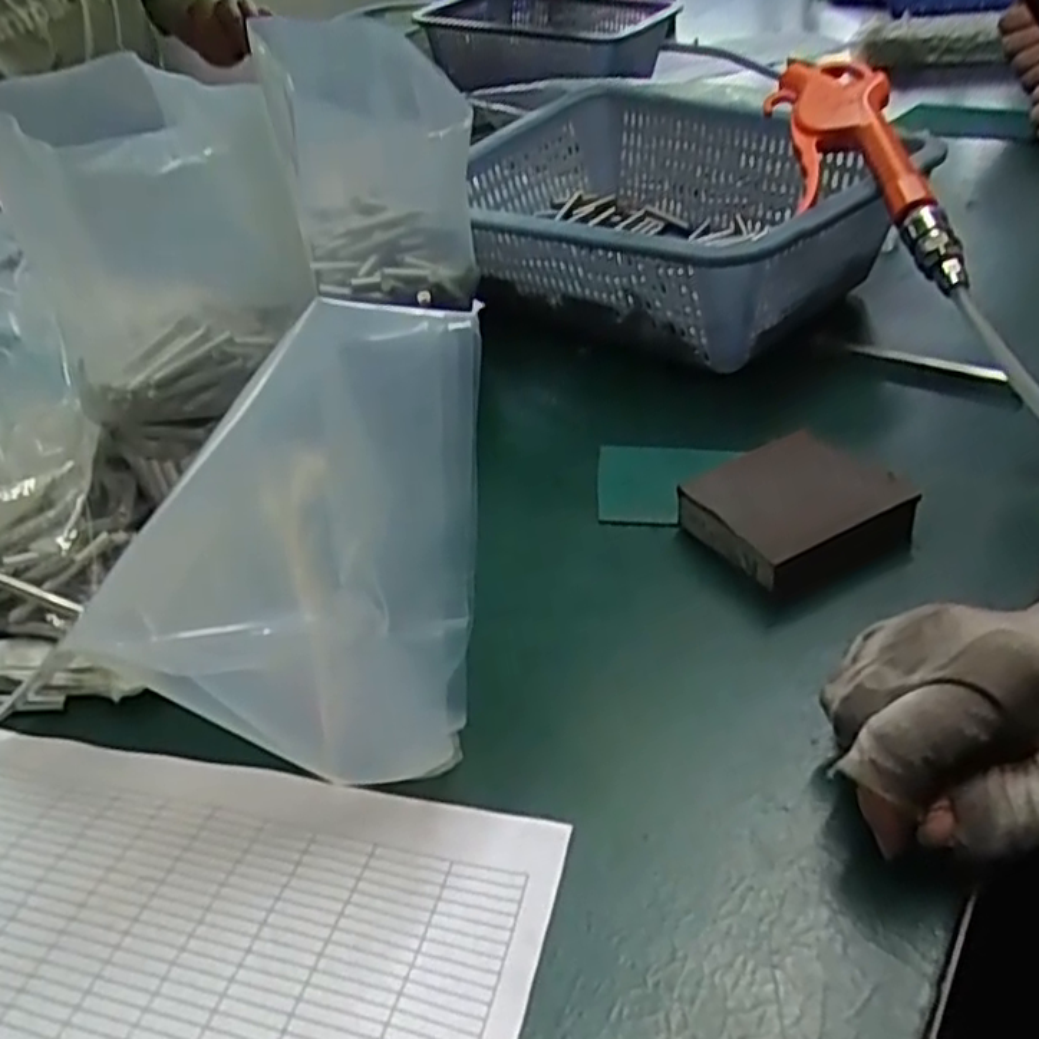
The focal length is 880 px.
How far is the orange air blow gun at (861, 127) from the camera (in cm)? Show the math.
Endpoints: (840, 61), (946, 295)
Real span ≈ 14.4 cm
Span in the image = sqrt((946 - 840)^2 + (295 - 61)^2) = 257 px
Depth = focal length * real span / span in the image = 880 * 14.4 / 257 = 49.3 cm
